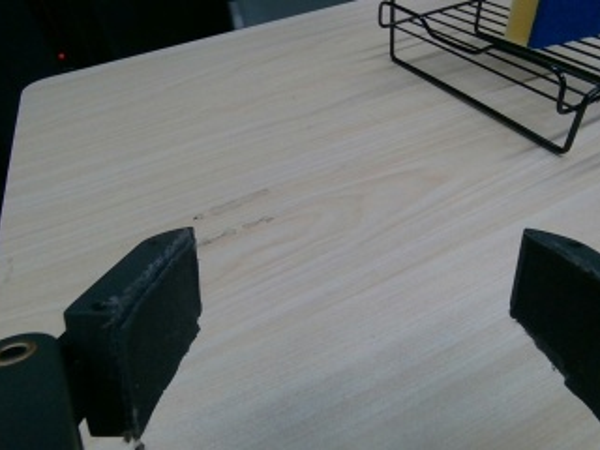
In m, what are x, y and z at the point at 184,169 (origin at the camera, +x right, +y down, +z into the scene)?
(-0.085, -0.041, 0.305)

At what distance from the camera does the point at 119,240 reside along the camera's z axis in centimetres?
26.1

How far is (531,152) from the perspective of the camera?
0.881 ft

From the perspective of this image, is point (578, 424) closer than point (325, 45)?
Yes

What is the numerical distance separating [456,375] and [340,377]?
50 millimetres

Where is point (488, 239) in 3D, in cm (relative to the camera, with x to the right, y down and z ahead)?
(10.5, 0.8, 22.1)

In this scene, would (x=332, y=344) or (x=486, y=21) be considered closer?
(x=332, y=344)

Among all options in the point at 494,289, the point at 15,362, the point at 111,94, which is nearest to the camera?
the point at 15,362

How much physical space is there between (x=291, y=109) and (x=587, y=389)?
0.308 metres

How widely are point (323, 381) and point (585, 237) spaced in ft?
0.532

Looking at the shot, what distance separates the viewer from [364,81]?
36.7cm

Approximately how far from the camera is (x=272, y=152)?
30.5cm

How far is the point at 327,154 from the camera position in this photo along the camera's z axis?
29.5 cm

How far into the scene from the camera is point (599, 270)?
0.073 m

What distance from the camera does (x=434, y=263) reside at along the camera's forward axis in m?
0.215

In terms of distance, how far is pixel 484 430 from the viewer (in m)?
0.155

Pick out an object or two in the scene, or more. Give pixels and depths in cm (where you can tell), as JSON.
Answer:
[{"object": "wire rack", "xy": [570, 75]}, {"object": "sponge", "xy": [559, 19], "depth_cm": 29.8}]

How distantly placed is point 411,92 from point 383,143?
0.079 m
